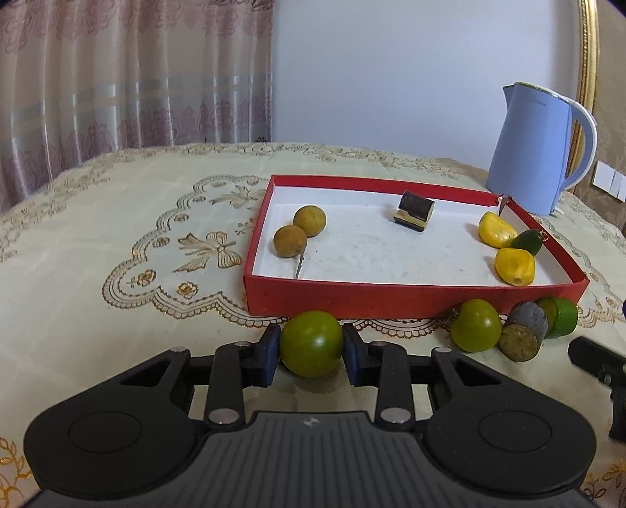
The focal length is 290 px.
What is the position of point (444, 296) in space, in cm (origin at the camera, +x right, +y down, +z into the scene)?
(8.8, 2.4, 17.8)

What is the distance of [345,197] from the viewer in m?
0.33

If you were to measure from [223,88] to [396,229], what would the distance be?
106.9cm

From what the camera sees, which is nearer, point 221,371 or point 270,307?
point 221,371

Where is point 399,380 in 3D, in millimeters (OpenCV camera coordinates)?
(25, 35, 76)

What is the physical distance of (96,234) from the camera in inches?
10.40

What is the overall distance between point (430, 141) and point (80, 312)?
125.9 cm

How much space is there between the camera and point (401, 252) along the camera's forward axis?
26.3 cm

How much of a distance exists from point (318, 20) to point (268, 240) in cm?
120.1

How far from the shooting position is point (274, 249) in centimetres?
25.4

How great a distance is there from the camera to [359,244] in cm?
26.8

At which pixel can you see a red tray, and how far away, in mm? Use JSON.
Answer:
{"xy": [411, 300], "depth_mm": 180}

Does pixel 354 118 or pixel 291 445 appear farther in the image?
pixel 354 118

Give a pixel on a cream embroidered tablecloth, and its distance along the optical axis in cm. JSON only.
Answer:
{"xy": [117, 219], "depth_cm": 29.5}

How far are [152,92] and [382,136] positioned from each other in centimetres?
91.4

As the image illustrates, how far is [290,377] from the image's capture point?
0.15 metres

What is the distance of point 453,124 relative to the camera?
3.333 feet

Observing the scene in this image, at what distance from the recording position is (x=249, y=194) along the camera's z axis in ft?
1.18
